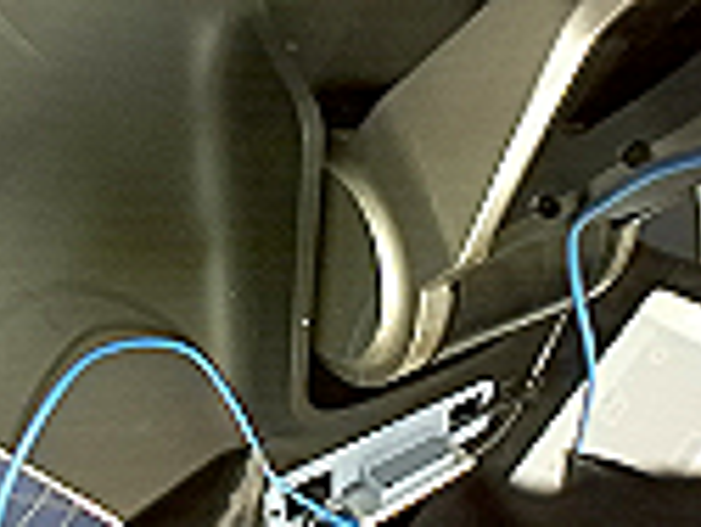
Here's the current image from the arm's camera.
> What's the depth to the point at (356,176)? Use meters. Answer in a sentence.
From where the picture was taken, the point at (356,176) is about 0.217 m away.
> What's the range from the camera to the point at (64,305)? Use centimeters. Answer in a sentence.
The point at (64,305) has a depth from the camera of 20.8 cm.
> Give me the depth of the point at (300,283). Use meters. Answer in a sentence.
The camera is separated from the point at (300,283) by 0.237 m.
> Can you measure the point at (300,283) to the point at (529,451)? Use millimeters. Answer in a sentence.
The segment joining the point at (300,283) and the point at (529,451) has a length of 809 mm.
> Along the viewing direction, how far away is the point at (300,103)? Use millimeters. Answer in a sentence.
Along the camera's viewing axis, the point at (300,103) is 209 mm out.
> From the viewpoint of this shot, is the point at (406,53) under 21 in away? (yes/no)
Yes.
